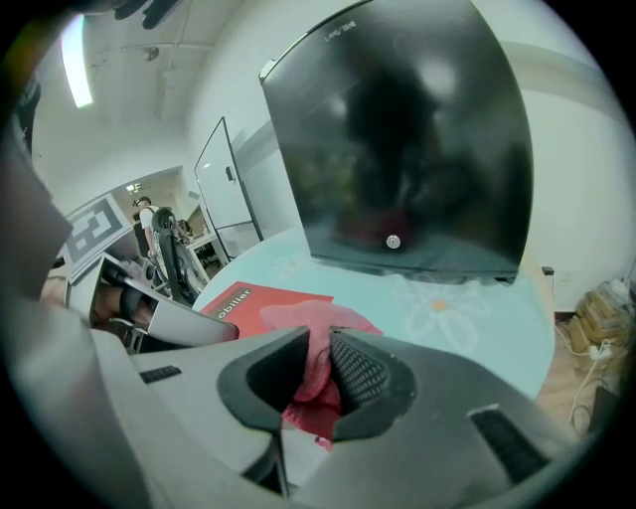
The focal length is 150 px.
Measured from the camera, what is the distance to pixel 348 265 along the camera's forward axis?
0.328 meters

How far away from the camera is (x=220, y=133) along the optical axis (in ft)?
2.864

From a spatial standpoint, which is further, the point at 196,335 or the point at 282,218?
the point at 282,218

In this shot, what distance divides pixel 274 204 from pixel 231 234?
4.409ft

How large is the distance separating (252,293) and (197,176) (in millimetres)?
2206

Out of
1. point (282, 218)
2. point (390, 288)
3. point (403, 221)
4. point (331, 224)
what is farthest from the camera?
point (282, 218)

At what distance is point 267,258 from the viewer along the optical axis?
50.3cm

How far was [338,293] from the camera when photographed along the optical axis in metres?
0.256

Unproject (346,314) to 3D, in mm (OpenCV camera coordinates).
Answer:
(22, 51, 118)

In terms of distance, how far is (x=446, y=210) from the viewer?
0.500ft

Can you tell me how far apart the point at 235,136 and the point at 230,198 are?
0.553 meters

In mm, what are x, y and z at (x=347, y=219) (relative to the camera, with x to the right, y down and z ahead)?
(48, -58, 252)

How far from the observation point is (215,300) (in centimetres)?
26.6

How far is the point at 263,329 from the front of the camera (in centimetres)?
17.6

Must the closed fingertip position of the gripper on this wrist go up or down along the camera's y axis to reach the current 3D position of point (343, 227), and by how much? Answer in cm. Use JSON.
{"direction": "up", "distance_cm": 9.9}

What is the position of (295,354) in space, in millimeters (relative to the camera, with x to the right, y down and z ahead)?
(-15, 63, 82)

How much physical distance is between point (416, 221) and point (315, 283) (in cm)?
21.4

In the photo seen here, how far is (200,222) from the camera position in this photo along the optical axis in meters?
2.555

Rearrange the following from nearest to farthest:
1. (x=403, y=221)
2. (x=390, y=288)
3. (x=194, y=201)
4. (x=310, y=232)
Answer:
(x=403, y=221) < (x=390, y=288) < (x=310, y=232) < (x=194, y=201)

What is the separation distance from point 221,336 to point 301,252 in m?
0.388

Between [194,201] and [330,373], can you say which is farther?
[194,201]

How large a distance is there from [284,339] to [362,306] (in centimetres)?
16.3

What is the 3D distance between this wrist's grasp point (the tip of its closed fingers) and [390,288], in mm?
173

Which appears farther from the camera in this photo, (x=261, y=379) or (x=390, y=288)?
(x=390, y=288)

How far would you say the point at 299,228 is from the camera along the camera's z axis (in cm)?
80.0

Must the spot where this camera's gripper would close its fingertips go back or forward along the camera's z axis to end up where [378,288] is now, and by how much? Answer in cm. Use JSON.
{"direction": "forward", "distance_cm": 13.1}

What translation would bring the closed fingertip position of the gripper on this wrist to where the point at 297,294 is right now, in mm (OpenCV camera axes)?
(-27, 13, 123)
